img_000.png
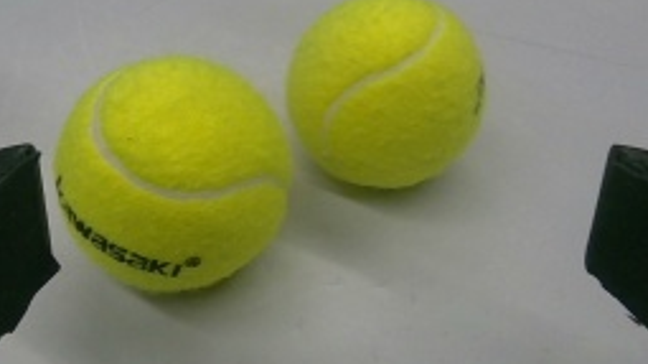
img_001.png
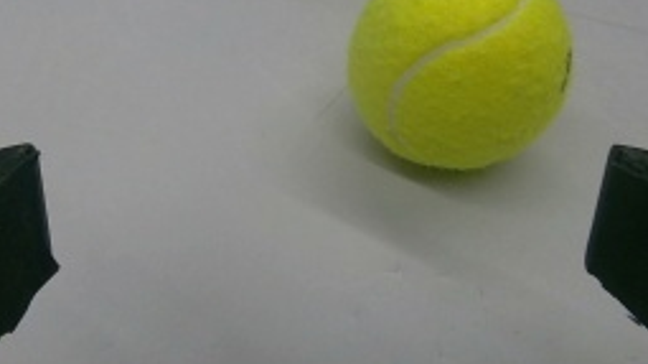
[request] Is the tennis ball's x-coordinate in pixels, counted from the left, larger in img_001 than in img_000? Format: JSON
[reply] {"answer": "yes"}
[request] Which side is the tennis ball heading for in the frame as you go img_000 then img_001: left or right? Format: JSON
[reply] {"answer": "right"}
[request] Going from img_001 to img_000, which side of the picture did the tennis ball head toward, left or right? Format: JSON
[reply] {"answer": "left"}
